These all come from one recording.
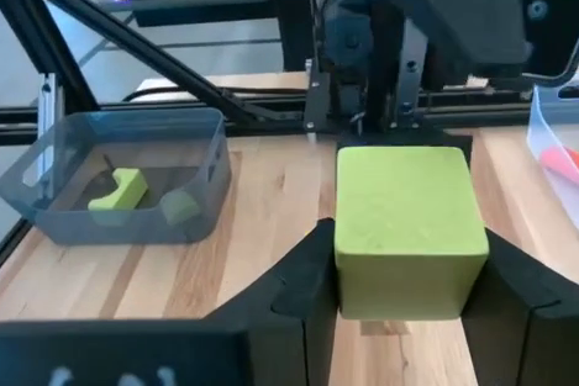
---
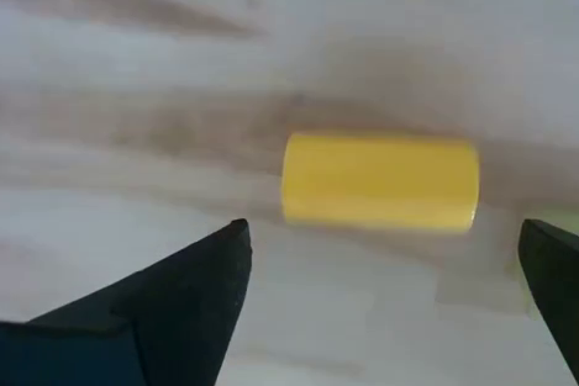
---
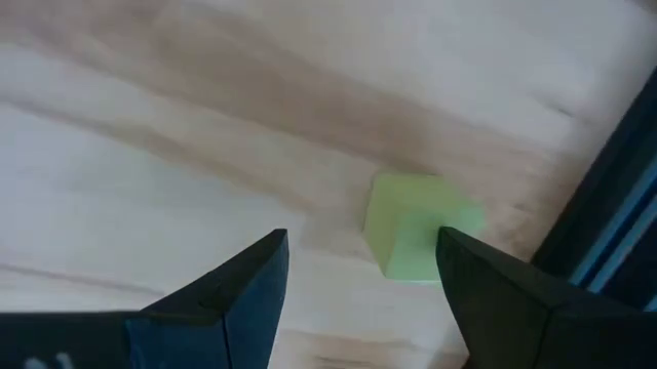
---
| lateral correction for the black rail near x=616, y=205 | right: 108 mm |
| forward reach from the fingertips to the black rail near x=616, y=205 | 30 mm |
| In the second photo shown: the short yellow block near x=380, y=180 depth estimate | 124 mm |
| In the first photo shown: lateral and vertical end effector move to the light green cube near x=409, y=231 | right: 2 mm, then up: 16 mm |
